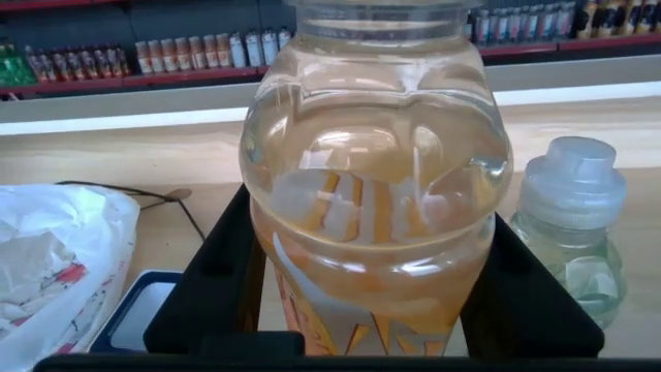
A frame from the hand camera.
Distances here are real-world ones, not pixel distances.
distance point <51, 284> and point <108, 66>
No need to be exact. Close to 174 cm.
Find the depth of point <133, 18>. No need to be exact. Somewhere near 187 cm.
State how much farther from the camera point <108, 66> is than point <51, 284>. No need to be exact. 134 cm farther.
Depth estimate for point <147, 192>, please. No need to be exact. Roughly 65 cm from the viewpoint.
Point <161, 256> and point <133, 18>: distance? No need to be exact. roughly 192 cm
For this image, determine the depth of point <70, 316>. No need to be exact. I'd say 36 cm.
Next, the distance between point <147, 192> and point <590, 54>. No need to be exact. The distance is about 198 cm.
